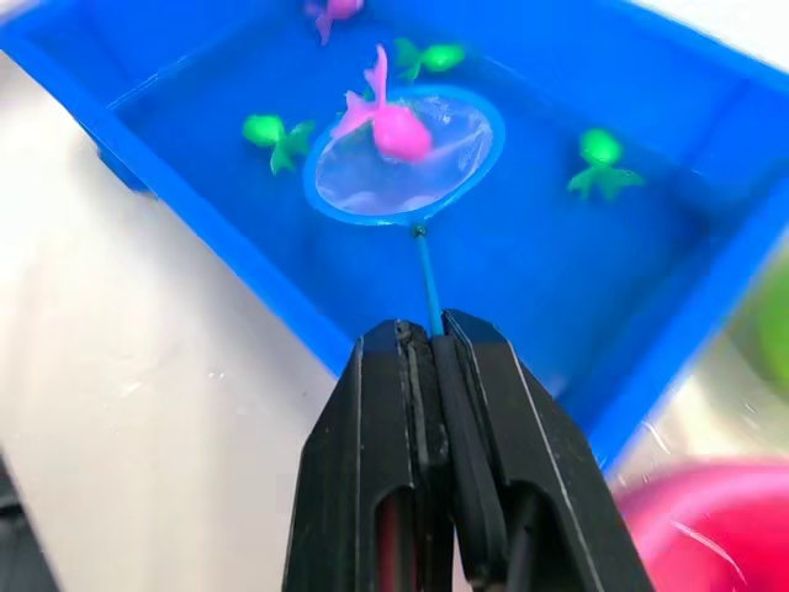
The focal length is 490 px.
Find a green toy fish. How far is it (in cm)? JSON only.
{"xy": [600, 151], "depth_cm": 23.2}
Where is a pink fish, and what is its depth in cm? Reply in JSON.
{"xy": [401, 136], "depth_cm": 19.3}
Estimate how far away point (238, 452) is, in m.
0.21
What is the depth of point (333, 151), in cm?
20.3
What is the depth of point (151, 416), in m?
0.22
